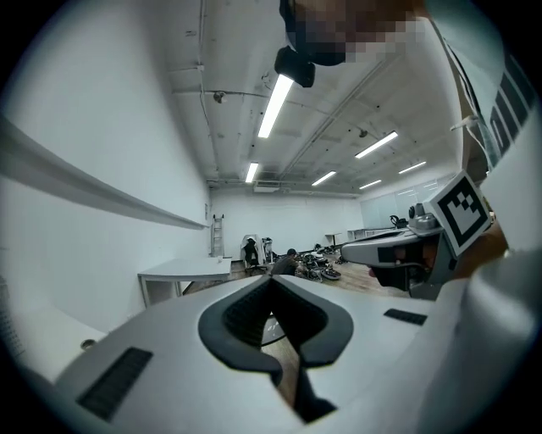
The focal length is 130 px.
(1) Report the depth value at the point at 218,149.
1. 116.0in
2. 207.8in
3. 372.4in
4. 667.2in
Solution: 1
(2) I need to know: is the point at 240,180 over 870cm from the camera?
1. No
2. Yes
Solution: 1
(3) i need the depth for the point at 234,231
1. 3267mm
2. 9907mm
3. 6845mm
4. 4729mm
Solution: 4
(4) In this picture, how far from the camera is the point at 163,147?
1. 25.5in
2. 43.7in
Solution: 2
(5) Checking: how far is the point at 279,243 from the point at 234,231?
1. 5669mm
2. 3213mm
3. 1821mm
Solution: 3
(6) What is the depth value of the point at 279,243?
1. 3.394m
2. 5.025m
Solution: 2
